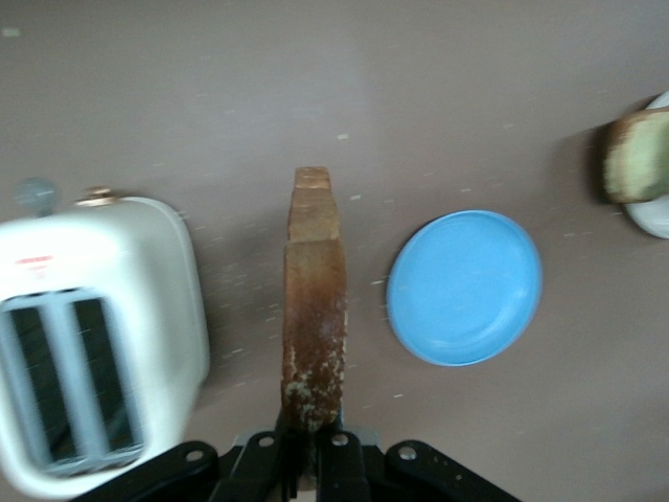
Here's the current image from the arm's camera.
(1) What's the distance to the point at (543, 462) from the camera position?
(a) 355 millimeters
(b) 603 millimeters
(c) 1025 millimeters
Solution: b
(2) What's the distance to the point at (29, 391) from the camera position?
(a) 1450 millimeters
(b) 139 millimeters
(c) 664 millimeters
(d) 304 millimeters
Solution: d
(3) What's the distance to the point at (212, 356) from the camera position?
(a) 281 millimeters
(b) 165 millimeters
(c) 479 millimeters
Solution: c
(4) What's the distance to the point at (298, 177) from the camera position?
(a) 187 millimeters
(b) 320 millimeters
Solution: a
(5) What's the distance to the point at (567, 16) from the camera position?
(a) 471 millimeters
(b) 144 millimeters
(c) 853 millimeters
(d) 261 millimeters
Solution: a
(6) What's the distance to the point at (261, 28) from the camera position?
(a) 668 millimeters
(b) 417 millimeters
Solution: b
